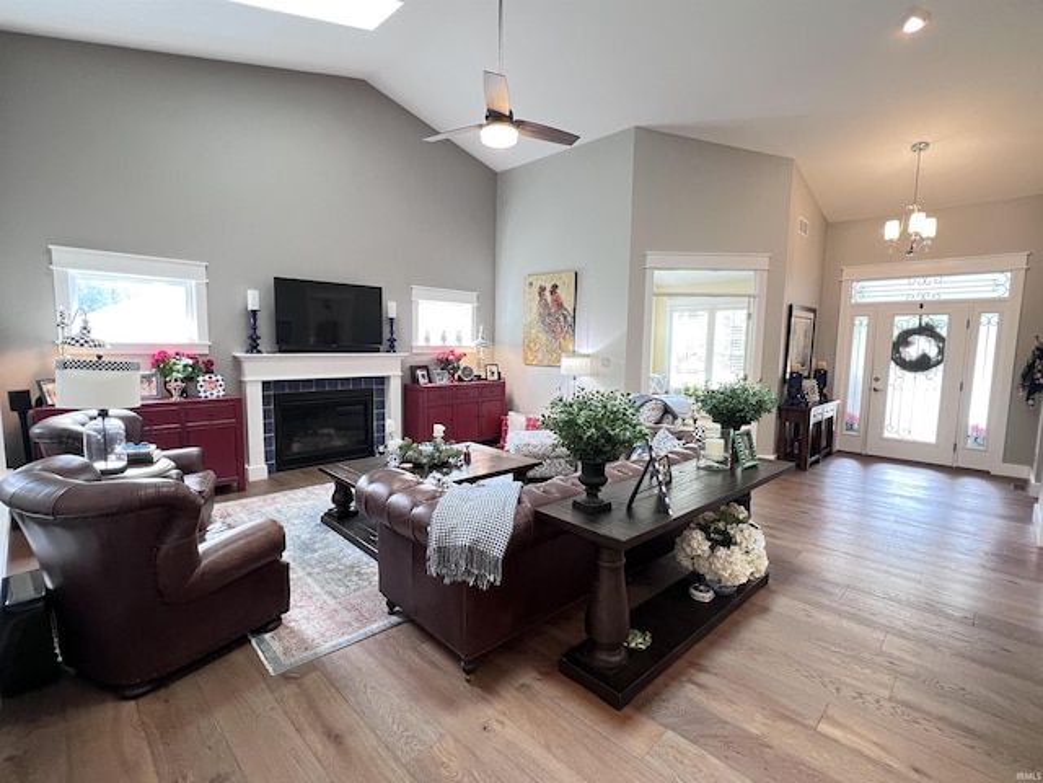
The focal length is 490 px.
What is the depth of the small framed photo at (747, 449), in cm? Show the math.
Edge pixels: (743, 426), (752, 467)
Physical size ≈ 26.0 cm
Size in pixels = √((752 − 743)² + (467 − 426)²) = 42 px
Depth = focal length × physical size ÷ size in pixels = 490 × 26.0 ÷ 42 = 303.3 cm
